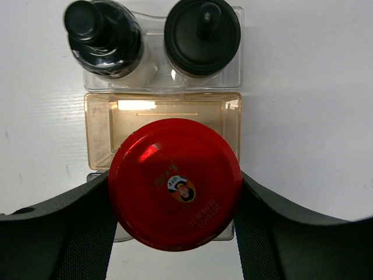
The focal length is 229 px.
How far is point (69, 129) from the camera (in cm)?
29.3
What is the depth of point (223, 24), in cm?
16.8
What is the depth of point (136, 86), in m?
0.245
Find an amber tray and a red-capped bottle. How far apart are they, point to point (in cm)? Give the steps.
Amber tray: pixel (111, 125), depth ≈ 29.4 cm
Red-capped bottle: pixel (169, 169), depth ≈ 10.7 cm
Difference in the image plane ≈ 9.4 cm
Depth difference = 29.4 − 10.7 = 18.7 cm
Total distance = √(difference in the image plane² + depth difference²) = √(9.4² + 18.7²) = 20.9 cm
